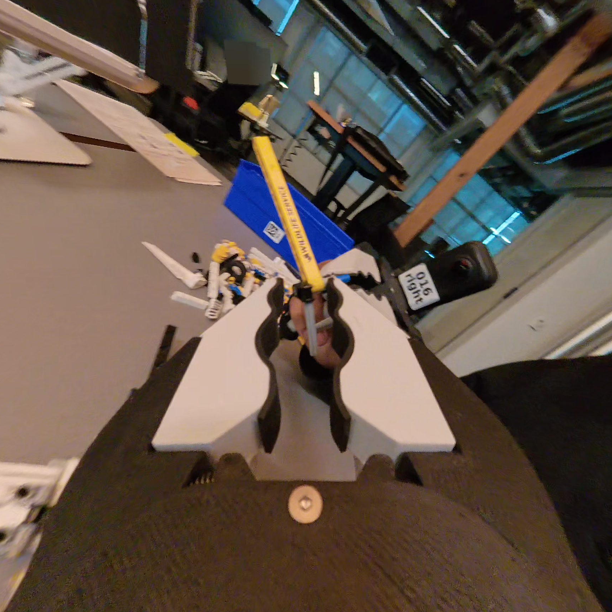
Tell me how far into the scene the blue bin at (253,197) sits, measured from the camera. Give it in centimeters. Round it. Return JSON.
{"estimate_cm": 61}

From where the camera sits, does the spot at (179,30) lie nearer than the grey table at (61,300)? Return JSON.
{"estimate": false}

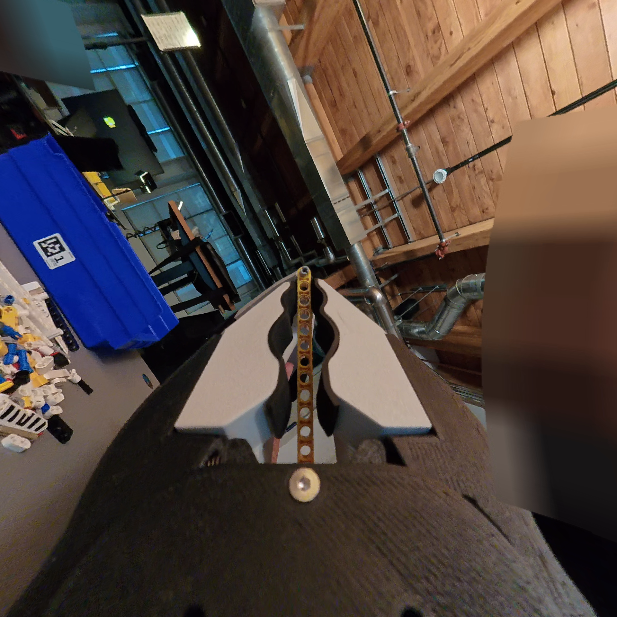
Tell me how far into the scene the long yellow strip at (304,367) sits, measured from the camera. Give it in centimeters. Round it. Return JSON.
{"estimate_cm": 13}

From where the camera sits, does the spot at (201,119) lie nearer than the spot at (390,185)? Return JSON.
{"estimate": false}

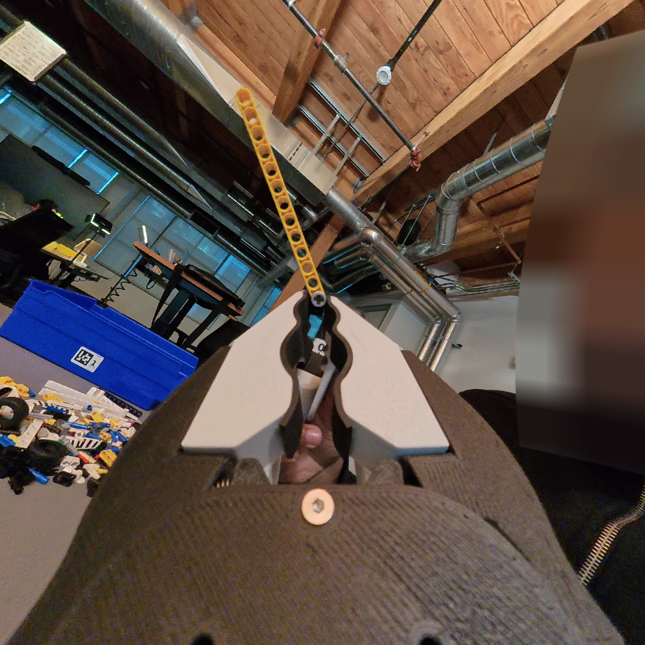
Tell me how far into the scene the spot at (414,279) sits, measured from the camera. Give it in centimeters. Round it. Return JSON.
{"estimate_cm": 302}

From where the camera sits, does the blue bin at (104,345) lie nearer than the grey pin at (318,299)? Return JSON.
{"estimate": false}

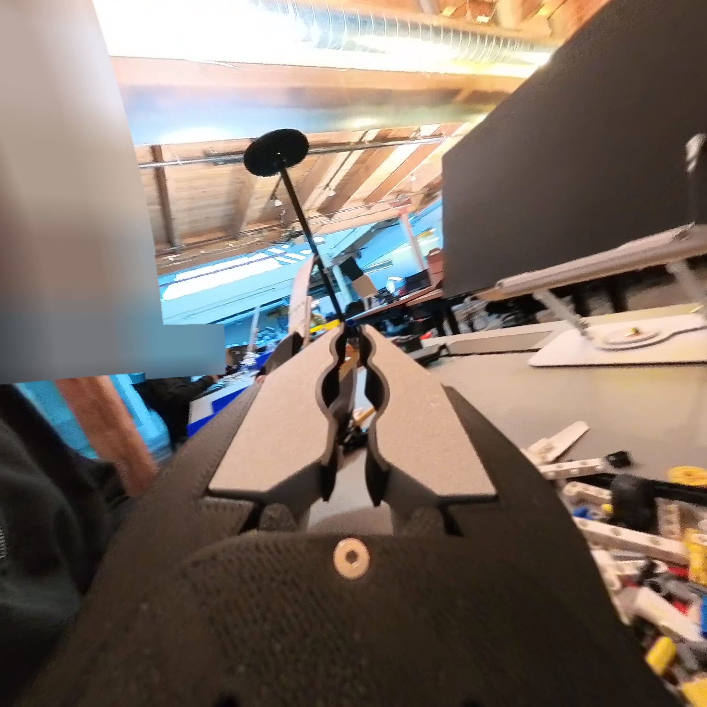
Tell me how far into the scene the black gear at (276,152) sits, measured from the camera. Give it in centimeters. Round it. Return JSON.
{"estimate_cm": 171}

From where the camera sits, does the monitor stand at (612,344) lie nearer than the thin black axle at (306,225)? Return JSON.
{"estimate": true}

